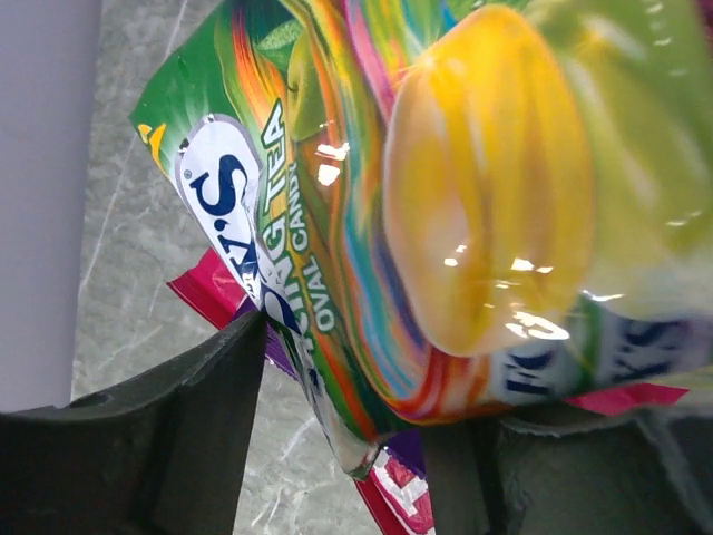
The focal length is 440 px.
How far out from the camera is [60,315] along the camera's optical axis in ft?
1.23

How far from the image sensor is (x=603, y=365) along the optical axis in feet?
0.25

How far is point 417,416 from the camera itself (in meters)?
0.09

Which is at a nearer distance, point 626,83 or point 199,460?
point 626,83

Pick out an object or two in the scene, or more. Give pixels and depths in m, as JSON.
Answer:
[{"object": "yellow-green packet", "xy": [467, 201], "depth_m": 0.079}]

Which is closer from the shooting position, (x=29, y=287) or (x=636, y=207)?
(x=636, y=207)

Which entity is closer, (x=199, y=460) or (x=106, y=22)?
(x=199, y=460)

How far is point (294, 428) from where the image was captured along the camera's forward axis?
0.793ft

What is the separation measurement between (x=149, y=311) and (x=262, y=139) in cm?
23.2

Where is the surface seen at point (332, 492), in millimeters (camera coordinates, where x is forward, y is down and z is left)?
(231, 118, 12)

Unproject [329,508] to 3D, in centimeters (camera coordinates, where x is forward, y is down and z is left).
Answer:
(23.4, 12.8, 1.4)

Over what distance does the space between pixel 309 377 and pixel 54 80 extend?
34.6cm

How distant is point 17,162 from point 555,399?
388mm

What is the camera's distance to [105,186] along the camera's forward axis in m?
0.32

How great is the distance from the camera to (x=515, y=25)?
75 mm

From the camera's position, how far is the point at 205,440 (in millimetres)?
96

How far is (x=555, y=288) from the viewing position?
0.248 feet

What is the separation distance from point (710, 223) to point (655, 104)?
0.02 meters
